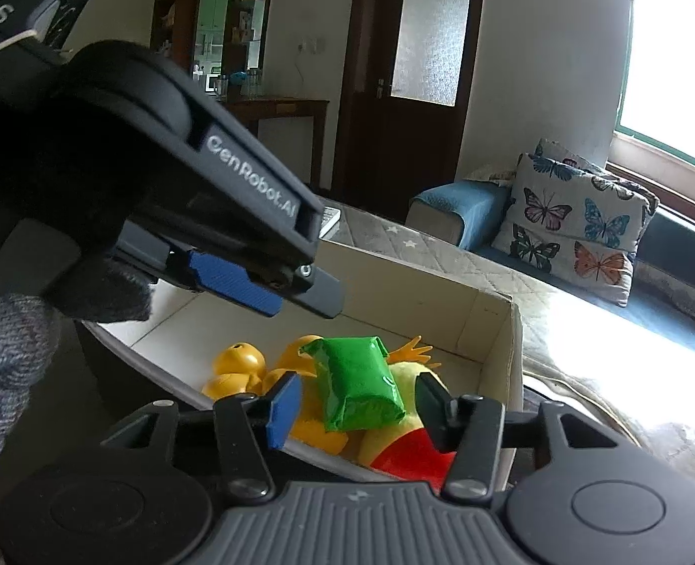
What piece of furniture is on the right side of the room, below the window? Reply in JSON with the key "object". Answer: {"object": "sofa"}
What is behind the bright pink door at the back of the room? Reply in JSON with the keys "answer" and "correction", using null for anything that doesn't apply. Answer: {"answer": null, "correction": "The door at the back is dark brown with a pane of textured glass, not bright pink, and it is closed, so what is behind it can't be seen."}
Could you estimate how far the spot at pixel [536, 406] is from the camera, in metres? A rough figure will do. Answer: Roughly 0.27 metres from the viewpoint.
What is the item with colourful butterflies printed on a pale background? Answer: It is a cushion.
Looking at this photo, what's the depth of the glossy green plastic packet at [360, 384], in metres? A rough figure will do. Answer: I'd say 0.17 metres.
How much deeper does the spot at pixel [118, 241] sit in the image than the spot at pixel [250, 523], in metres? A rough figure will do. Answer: It's 0.08 metres farther away.
